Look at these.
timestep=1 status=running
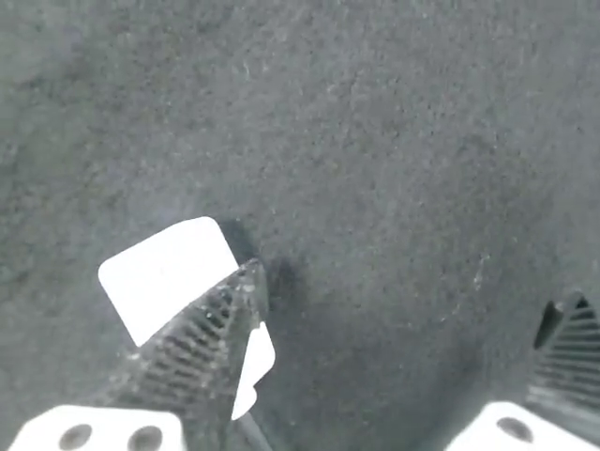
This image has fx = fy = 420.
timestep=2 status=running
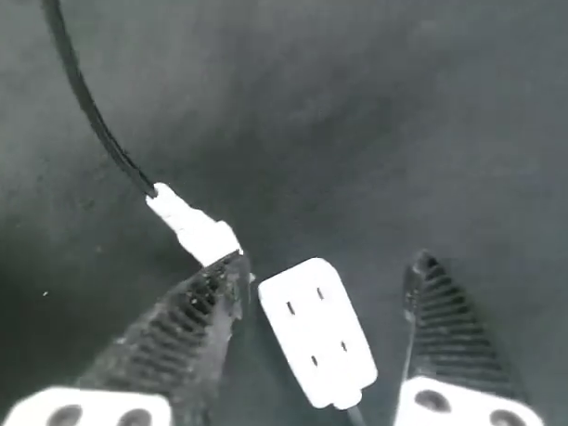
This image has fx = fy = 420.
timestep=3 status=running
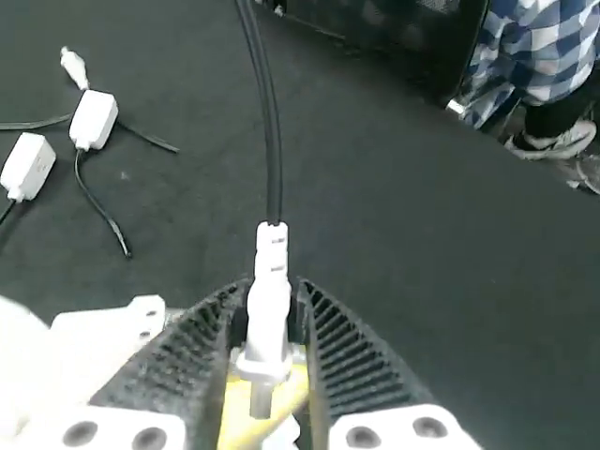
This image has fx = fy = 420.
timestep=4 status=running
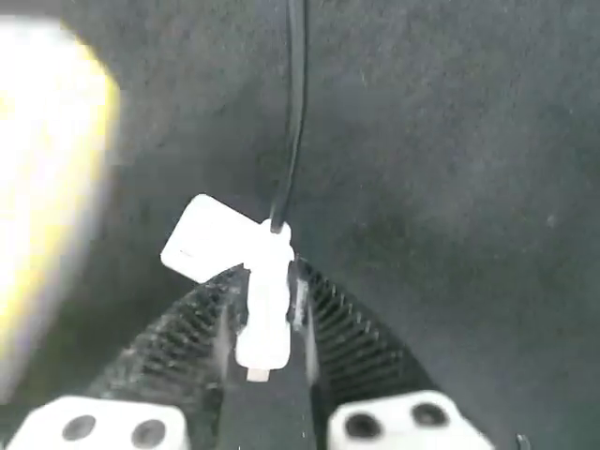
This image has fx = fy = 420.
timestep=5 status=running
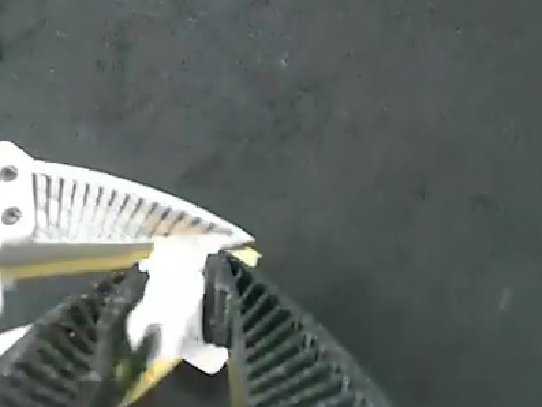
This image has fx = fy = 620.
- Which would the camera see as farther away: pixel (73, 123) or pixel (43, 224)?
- I'd go with pixel (73, 123).
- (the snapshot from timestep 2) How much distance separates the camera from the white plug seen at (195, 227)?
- It's 160 mm away.
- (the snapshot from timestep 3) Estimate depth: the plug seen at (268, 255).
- I'd say 125 mm.
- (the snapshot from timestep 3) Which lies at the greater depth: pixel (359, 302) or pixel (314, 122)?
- Pixel (314, 122) is further.
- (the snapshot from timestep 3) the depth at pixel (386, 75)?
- Around 500 mm.
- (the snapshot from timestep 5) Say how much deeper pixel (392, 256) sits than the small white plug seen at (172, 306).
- About 153 mm further away.
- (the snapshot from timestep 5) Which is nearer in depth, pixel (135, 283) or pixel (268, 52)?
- That would be pixel (135, 283).
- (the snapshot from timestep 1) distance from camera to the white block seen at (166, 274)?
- About 122 mm.
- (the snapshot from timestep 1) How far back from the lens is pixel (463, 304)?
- About 145 mm.
